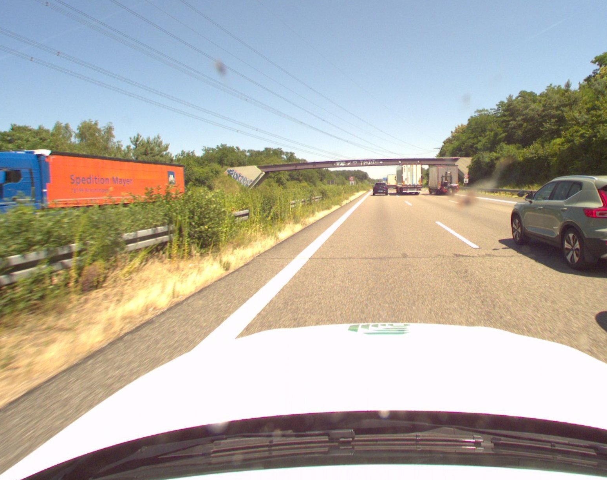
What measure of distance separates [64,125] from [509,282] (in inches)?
3669

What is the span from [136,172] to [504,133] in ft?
170

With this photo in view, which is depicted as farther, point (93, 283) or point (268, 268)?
point (268, 268)

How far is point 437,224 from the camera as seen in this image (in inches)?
520

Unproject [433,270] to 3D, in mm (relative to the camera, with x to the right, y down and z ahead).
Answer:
(2263, 536, 6372)

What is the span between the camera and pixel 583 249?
5.59 meters

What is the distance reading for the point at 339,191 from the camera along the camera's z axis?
3359 cm

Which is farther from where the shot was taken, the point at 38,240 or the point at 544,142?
the point at 544,142

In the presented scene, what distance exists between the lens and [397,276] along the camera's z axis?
608 centimetres

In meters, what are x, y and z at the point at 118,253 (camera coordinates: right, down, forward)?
(-2.71, 0.15, 6.52)

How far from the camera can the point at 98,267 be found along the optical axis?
6177mm

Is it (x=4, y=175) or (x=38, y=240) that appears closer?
(x=38, y=240)

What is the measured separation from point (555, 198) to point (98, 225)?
25.5 feet

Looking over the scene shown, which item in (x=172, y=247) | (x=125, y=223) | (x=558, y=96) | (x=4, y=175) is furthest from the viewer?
(x=558, y=96)

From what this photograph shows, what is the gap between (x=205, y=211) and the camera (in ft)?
29.5

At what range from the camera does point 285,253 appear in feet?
28.5

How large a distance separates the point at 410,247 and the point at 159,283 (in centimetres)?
528

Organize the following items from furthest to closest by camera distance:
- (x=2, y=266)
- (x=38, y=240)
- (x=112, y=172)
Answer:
(x=112, y=172), (x=38, y=240), (x=2, y=266)

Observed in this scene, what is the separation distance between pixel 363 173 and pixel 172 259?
5681 centimetres

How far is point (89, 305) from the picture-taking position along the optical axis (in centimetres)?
539

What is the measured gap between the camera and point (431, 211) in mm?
18855

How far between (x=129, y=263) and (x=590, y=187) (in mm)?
7972

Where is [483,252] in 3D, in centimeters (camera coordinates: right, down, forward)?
(388, 30, 769)
